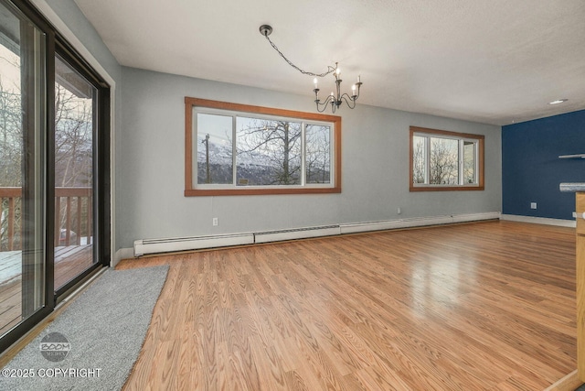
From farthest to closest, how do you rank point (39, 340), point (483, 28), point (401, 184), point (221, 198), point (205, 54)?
point (401, 184), point (221, 198), point (205, 54), point (483, 28), point (39, 340)

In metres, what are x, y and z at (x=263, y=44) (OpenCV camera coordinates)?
(-0.32, -1.68, 2.61)

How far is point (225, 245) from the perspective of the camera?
351cm

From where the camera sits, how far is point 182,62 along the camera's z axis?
299 centimetres

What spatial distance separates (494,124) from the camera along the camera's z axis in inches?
236

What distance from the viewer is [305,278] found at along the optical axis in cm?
238

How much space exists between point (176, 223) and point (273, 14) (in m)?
2.78

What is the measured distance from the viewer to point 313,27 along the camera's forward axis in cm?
230

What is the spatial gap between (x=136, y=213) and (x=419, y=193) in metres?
5.27

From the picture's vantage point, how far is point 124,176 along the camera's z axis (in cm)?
308

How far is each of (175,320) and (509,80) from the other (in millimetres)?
5122

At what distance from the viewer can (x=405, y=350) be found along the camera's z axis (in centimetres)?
132

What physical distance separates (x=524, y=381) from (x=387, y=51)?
3.03m

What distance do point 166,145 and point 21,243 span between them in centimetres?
205

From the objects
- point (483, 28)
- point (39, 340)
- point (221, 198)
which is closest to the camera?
point (39, 340)

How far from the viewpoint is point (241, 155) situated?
3766mm

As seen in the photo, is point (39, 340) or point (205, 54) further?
point (205, 54)

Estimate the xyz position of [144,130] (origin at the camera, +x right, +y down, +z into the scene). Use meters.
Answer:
(-1.99, -0.87, 3.16)

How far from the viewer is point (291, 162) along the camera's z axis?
414 cm

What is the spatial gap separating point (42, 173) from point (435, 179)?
6.37 meters

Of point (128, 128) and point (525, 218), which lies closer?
point (128, 128)

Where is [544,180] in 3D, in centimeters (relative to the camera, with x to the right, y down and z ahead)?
(581, -34, 540)

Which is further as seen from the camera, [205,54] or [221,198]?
[221,198]
